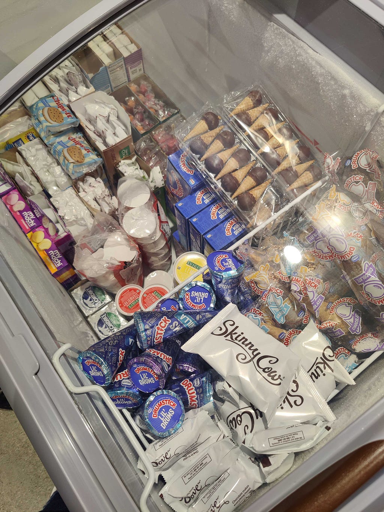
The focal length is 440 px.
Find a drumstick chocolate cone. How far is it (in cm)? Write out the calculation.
Position in the image: (251, 180)
Endpoints: (232, 197), (264, 169)
Size in the image = sqrt((264 - 232)^2 + (197 - 169)^2) = 43 px
Physical size: about 7.9 cm
Distance from the camera = focal length * physical size / size in the image = 440 * 7.9 / 43 = 80.8 cm
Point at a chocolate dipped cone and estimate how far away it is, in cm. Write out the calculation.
Position in the image: (307, 178)
Endpoints: (287, 189), (321, 169)
Size in the image = sqrt((321 - 287)^2 + (189 - 169)^2) = 39 px
Physical size: about 7.1 cm
Distance from the camera = focal length * physical size / size in the image = 440 * 7.1 / 39 = 80.1 cm
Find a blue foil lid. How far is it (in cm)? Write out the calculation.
Position in the image: (164, 412)
Endpoints: (162, 437), (165, 389)
Size in the image = sqrt((165 - 162)^2 + (437 - 389)^2) = 48 px
Physical size: about 6.6 cm
Distance from the camera = focal length * physical size / size in the image = 440 * 6.6 / 48 = 60.5 cm
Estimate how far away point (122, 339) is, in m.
0.67
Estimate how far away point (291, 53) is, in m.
0.79
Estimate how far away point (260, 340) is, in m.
0.61
